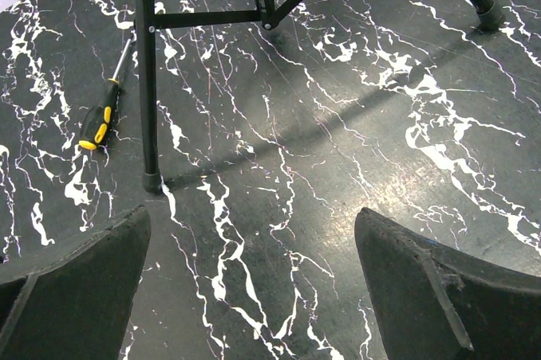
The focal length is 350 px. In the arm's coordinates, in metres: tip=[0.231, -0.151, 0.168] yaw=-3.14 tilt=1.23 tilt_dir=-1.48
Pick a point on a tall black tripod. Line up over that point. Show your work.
Tall black tripod: at (269, 13)
Spot straight below the gripper: (296, 254)
Error right in the picture ≈ -0.015 m
Error up in the picture ≈ 0.229 m
Picture right, in the arm's axes = (cos(yaw), sin(yaw)) = (cos(-3.14), sin(-3.14)) = (-1.000, -0.002)
Picture up, in the arm's axes = (-sin(yaw), cos(yaw)) = (0.002, -1.000)
Move = error right * picture right + error up * picture up = -0.015 * (-1.000, -0.002) + 0.229 * (0.002, -1.000) = (0.015, -0.229) m
Goal = tip + move = (0.231, -0.151) + (0.015, -0.229) = (0.246, -0.380) m
Distance to move = sqrt(0.015^2 + (-0.229)^2) = 0.229 m
Lined up already (within 0.02 m)? 0.229 >= 0.02, so no
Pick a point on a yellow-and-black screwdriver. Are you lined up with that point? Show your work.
Yellow-and-black screwdriver: at (95, 127)
Spot straight below the gripper: (296, 254)
Error right in the picture ≈ -0.210 m
Error up in the picture ≈ 0.135 m
Picture right, in the arm's axes = (cos(yaw), sin(yaw)) = (cos(-3.14), sin(-3.14)) = (-1.000, -0.002)
Picture up, in the arm's axes = (-sin(yaw), cos(yaw)) = (0.002, -1.000)
Move = error right * picture right + error up * picture up = -0.210 * (-1.000, -0.002) + 0.135 * (0.002, -1.000) = (0.210, -0.135) m
Goal = tip + move = (0.231, -0.151) + (0.210, -0.135) = (0.441, -0.286) m
Distance to move = sqrt(0.210^2 + (-0.135)^2) = 0.250 m
Lined up (within 0.02 m)? 0.250 >= 0.02, so no
